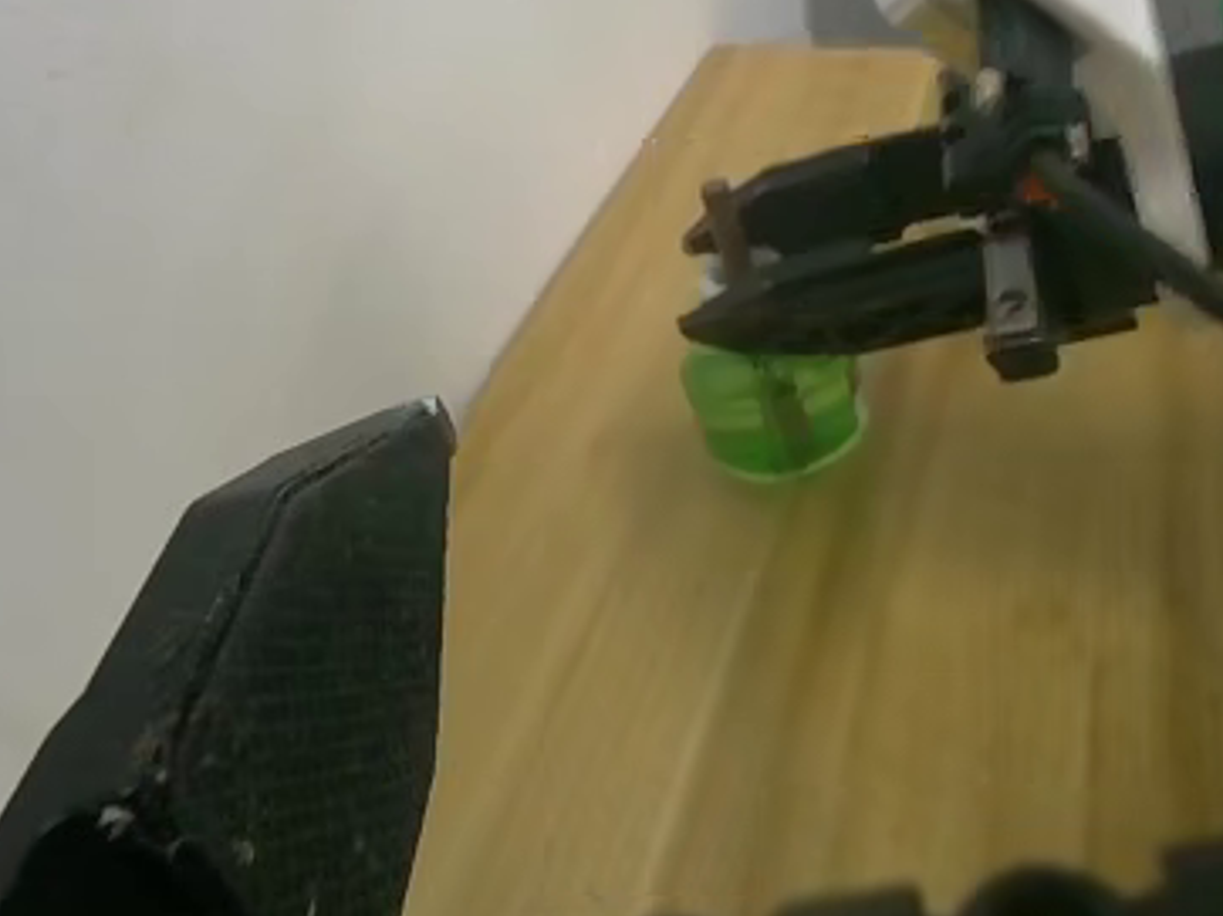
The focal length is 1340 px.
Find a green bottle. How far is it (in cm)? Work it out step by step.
Pixel: (775, 410)
Endpoints: (697, 415), (863, 415)
Apparent size = 863 − 697 = 166 px
Real size ≈ 4.3 cm
Distance = focal length × real size ÷ apparent size = 1340 × 4.3 ÷ 166 = 34.7 cm
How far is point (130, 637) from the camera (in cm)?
7.3
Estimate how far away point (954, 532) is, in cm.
32.5
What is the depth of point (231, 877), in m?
0.067
